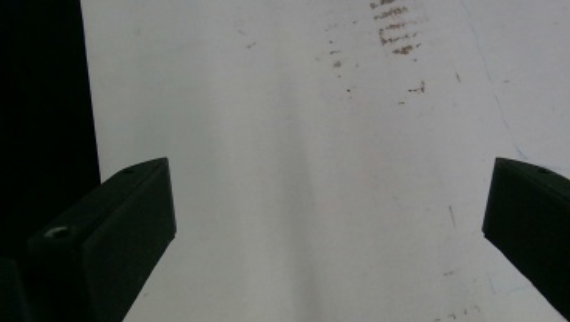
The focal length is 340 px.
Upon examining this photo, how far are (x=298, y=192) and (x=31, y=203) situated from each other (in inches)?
10.69

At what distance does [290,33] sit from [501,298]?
0.24 meters

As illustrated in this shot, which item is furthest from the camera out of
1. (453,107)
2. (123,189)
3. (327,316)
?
(453,107)

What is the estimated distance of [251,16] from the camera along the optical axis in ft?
0.86

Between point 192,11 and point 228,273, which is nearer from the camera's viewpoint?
point 228,273

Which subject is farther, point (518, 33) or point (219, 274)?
point (518, 33)

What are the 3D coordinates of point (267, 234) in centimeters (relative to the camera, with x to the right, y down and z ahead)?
(-1.2, 5.1, 23.5)

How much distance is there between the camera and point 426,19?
0.26 m

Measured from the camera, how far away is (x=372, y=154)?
0.24 metres

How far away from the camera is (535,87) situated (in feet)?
0.83

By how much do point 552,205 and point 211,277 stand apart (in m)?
0.20

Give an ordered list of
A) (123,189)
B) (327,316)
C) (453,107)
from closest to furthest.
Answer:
1. (123,189)
2. (327,316)
3. (453,107)

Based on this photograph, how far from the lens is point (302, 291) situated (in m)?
0.23

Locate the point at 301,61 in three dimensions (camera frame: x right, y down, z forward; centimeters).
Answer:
(1.3, -7.7, 25.6)

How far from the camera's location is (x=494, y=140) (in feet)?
0.81

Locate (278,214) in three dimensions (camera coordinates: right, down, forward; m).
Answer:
(-0.005, 0.037, 0.237)

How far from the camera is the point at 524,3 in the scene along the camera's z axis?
10.50 inches

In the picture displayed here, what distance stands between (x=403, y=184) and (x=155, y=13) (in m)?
0.23

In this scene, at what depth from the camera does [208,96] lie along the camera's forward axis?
25.1 cm

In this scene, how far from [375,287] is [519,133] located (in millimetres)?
160

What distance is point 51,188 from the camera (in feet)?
1.15

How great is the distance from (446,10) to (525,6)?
6.8 cm
